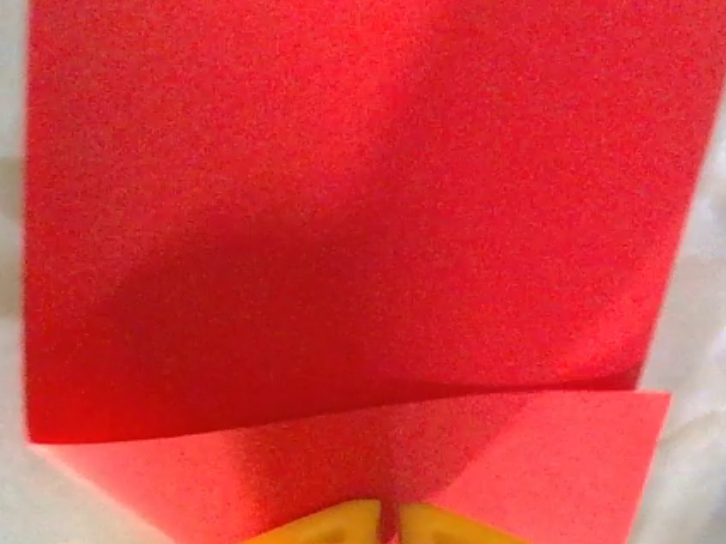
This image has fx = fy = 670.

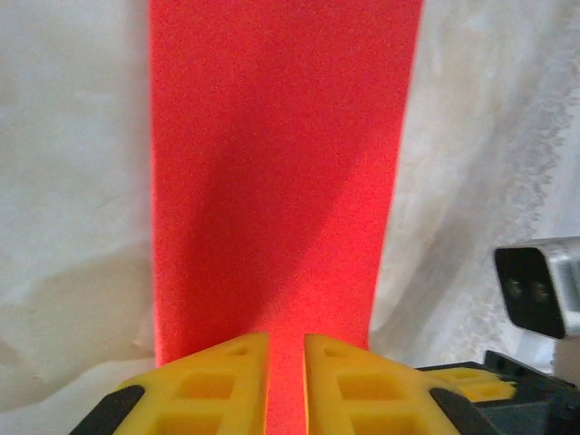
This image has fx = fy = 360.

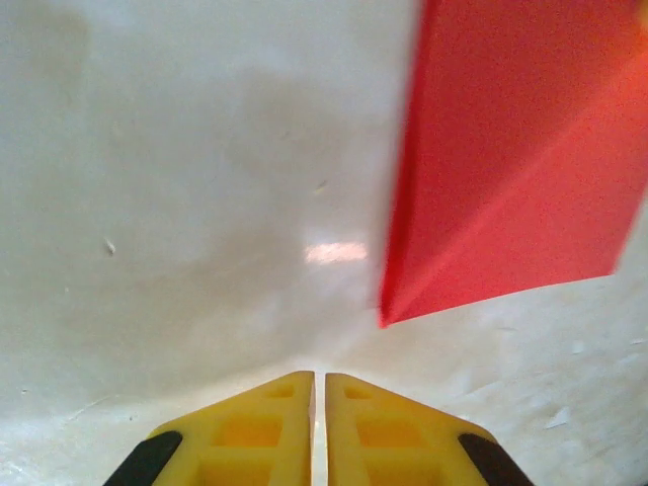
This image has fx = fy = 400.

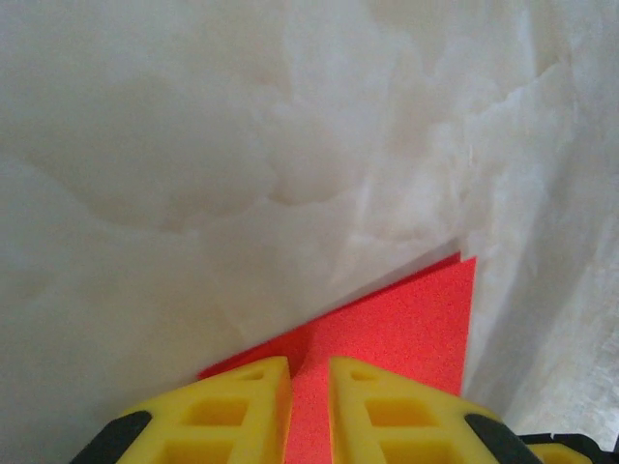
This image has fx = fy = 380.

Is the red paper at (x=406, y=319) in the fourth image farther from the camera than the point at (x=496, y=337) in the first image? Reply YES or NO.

YES

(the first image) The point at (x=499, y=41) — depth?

0.08 metres

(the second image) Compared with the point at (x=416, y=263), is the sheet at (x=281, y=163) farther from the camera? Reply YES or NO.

NO

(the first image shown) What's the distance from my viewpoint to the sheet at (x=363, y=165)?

0.08 metres

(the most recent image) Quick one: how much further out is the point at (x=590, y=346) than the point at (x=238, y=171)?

0.19 metres

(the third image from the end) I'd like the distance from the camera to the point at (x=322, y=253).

0.11 metres

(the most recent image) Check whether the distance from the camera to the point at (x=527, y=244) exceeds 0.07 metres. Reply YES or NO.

YES

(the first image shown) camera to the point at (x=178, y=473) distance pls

0.08 metres

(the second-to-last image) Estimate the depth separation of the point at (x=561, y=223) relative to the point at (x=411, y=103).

0.03 metres

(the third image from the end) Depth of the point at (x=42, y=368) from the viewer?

0.07 metres

